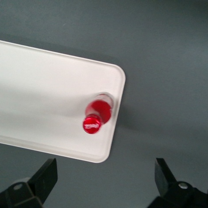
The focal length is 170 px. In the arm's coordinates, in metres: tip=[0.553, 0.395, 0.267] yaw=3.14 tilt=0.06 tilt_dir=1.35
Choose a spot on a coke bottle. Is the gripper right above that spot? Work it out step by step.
Coke bottle: pixel (97, 114)
Where the gripper would land: (111, 115)
Gap right in the image: about -0.020 m
Gap up in the image: about 0.015 m
Image right, in the arm's axes = (cos(yaw), sin(yaw)) = (cos(3.14), sin(3.14)) = (-1.000, 0.002)
Image up, in the arm's axes = (-sin(yaw), cos(yaw)) = (-0.002, -1.000)
Move = gap right * image right + gap up * image up = -0.020 * (-1.000, 0.002) + 0.015 * (-0.002, -1.000) = (0.020, -0.015) m
New position = tip + move = (0.553, 0.395) + (0.020, -0.015) = (0.573, 0.380) m
Distance to move = sqrt(0.020^2 + (-0.015)^2) = 0.025 m
Lined up (within 0.02 m)? 0.025 >= 0.02, so no
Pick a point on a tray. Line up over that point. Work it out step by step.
Tray: pixel (30, 86)
Where the gripper would land: (111, 115)
Gap right in the image: about -0.209 m
Gap up in the image: about 0.050 m
Image right, in the arm's axes = (cos(yaw), sin(yaw)) = (cos(3.14), sin(3.14)) = (-1.000, 0.002)
Image up, in the arm's axes = (-sin(yaw), cos(yaw)) = (-0.002, -1.000)
Move = gap right * image right + gap up * image up = -0.209 * (-1.000, 0.002) + 0.050 * (-0.002, -1.000) = (0.209, -0.050) m
New position = tip + move = (0.553, 0.395) + (0.209, -0.050) = (0.762, 0.345) m
Distance to move = sqrt(0.209^2 + (-0.050)^2) = 0.215 m
Lined up already (within 0.02 m)? 0.215 >= 0.02, so no
